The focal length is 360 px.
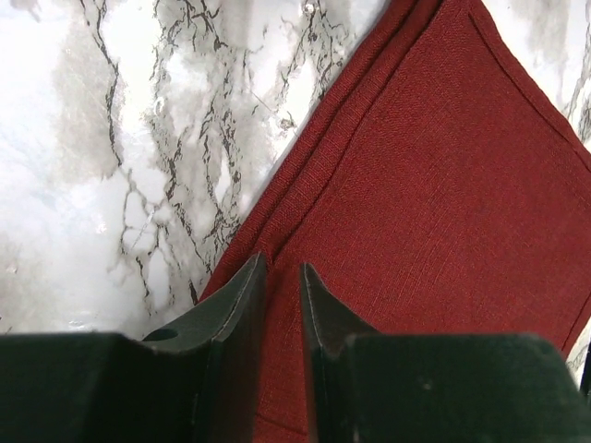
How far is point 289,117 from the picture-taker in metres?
0.163

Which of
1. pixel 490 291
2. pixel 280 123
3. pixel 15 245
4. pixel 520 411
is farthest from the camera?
pixel 490 291

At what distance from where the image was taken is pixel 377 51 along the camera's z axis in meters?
0.171

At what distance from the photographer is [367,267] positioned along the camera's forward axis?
181mm

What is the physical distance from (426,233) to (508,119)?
3.38 inches

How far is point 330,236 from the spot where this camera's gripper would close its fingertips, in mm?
33

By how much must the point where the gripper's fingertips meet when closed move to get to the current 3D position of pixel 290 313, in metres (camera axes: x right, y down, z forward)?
(0.003, 0.022, 0.018)

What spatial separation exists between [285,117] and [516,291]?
182 mm

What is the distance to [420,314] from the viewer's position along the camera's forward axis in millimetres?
197

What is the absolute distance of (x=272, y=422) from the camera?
0.172 meters

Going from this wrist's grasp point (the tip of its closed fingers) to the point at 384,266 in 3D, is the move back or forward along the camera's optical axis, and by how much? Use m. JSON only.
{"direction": "forward", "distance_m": 0.036}

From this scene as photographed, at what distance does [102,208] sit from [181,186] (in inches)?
1.20

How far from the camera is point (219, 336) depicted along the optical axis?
7.5cm

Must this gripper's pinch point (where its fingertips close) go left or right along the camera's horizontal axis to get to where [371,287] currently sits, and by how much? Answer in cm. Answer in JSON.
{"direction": "right", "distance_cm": 4.4}

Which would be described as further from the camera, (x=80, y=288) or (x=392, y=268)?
(x=392, y=268)

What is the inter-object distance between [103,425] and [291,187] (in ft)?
0.440

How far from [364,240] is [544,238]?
0.138 m

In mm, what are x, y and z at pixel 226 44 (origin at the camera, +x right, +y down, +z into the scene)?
(-29, -75, 149)

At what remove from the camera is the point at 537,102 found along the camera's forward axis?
21.5 centimetres

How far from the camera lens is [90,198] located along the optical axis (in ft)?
0.445

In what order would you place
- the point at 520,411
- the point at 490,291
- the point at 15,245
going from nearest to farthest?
the point at 520,411 → the point at 15,245 → the point at 490,291

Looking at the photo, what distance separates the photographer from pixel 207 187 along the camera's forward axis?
0.498 ft

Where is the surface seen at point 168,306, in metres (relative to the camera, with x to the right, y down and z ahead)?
(-0.054, 0.034, 0.151)

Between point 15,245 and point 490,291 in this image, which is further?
point 490,291

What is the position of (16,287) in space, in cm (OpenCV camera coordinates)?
(-10.2, 2.2, 12.9)

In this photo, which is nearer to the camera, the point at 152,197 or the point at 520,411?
the point at 520,411

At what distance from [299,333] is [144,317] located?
0.069 m
